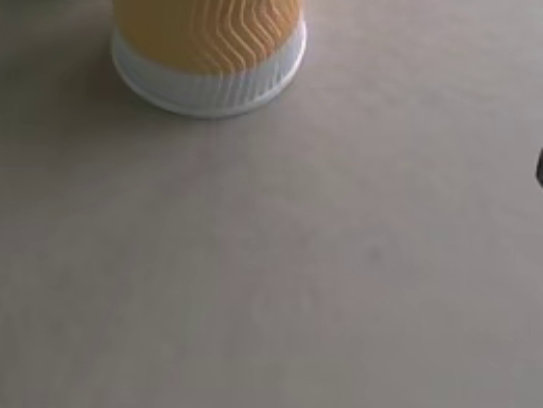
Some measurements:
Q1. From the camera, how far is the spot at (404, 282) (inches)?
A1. The camera is 9.8 inches from the spot at (404, 282).

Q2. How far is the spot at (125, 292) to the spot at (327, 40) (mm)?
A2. I get 120 millimetres.

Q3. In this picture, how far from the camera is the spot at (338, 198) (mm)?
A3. It's 262 millimetres away.

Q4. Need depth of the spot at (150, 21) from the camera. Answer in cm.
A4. Maybe 25.8 centimetres.

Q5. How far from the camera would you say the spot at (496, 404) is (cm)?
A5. It's about 23.1 centimetres away.

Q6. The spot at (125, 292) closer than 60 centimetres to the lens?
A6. Yes.

